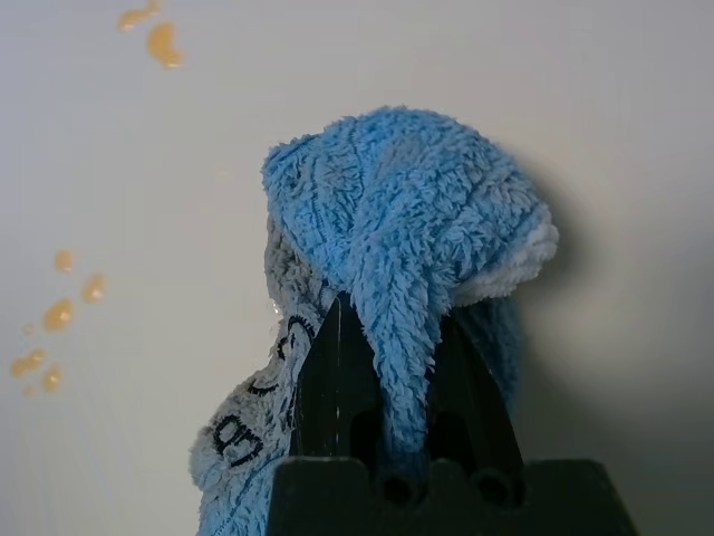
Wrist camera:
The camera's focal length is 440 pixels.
nearer the camera? the point at [617, 197] or the point at [485, 448]

Between the point at [485, 448] and the point at [617, 197], the nearer to the camera turns out to be the point at [485, 448].

nearer the camera? the point at [321, 411] or the point at [465, 19]

Between the point at [465, 19] and the point at [321, 411], the nearer to the camera turns out to be the point at [321, 411].

nearer the camera? the point at [305, 290] or the point at [141, 498]

Between the point at [141, 498] and the point at [305, 290], the nearer to the camera turns out to be the point at [305, 290].

From where this photo was taken, how far away is the point at [42, 429]?

The point at [42, 429] appears at a camera distance of 20 cm.

